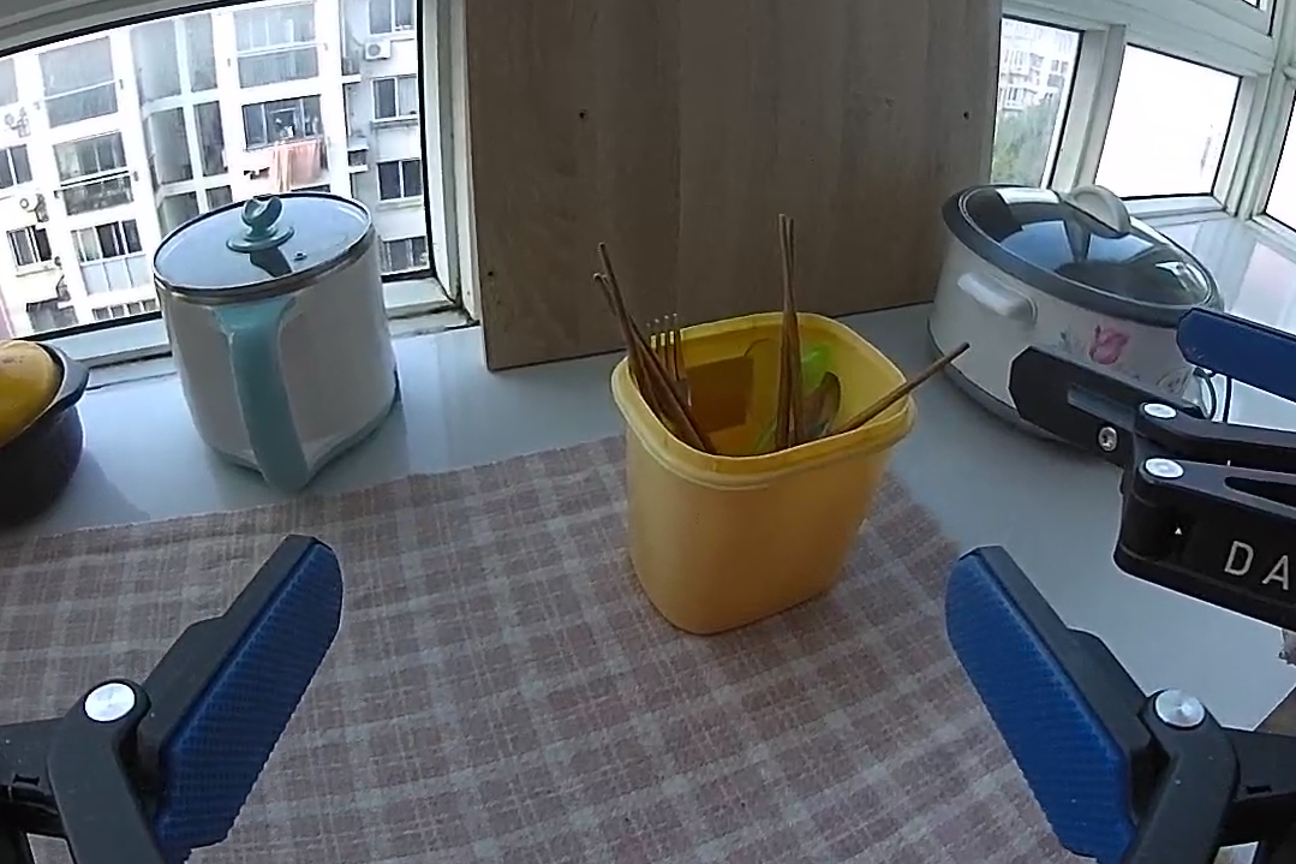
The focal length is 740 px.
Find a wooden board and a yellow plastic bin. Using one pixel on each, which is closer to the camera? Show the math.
Wooden board: pixel (697, 59), depth: about 57.2 cm
Yellow plastic bin: pixel (730, 542), depth: about 34.1 cm
Compare the depths: 34.1 < 57.2
Closer: yellow plastic bin
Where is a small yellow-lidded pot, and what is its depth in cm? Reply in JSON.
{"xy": [10, 428], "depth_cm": 36.8}
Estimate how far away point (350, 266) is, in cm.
45.6
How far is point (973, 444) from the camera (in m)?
0.553
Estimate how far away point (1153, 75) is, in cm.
101.2
